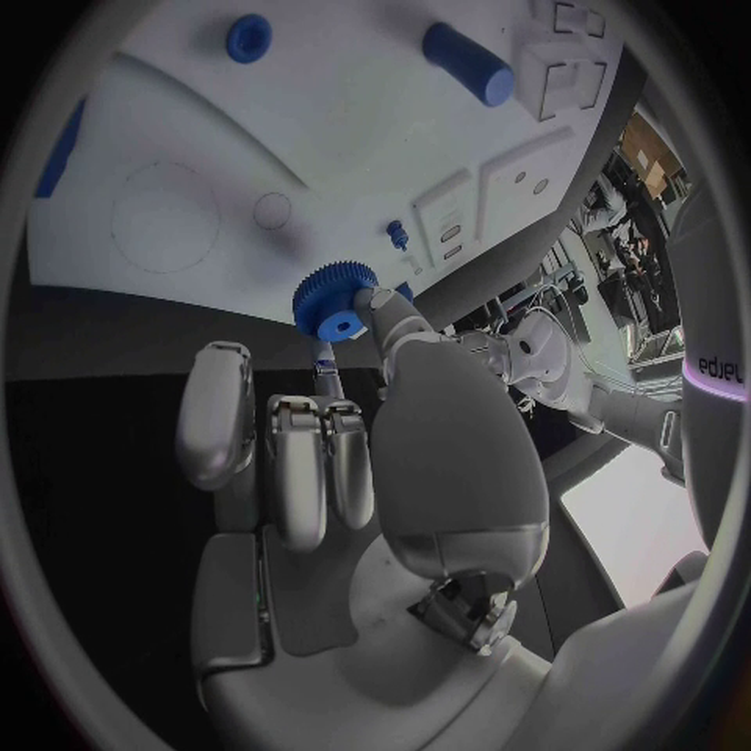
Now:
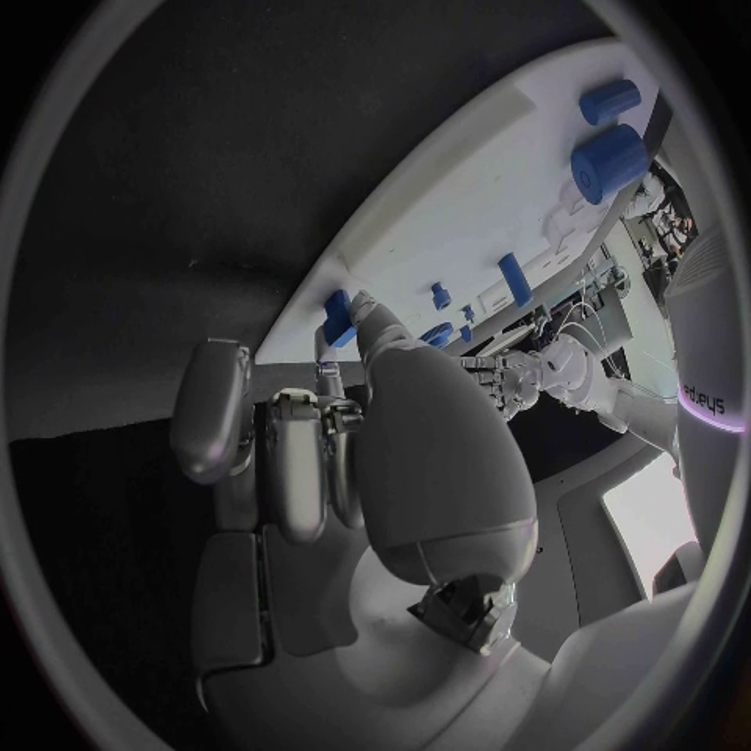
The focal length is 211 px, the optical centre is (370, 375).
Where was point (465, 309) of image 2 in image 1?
[391, 226]
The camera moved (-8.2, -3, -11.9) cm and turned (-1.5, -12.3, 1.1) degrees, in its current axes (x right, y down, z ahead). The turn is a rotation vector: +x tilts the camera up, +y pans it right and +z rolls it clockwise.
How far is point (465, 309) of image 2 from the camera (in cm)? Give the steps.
Same point in image 1: (391, 226)
Lens distortion: too large to triangulate
Depth by eye ~ 26.7 cm
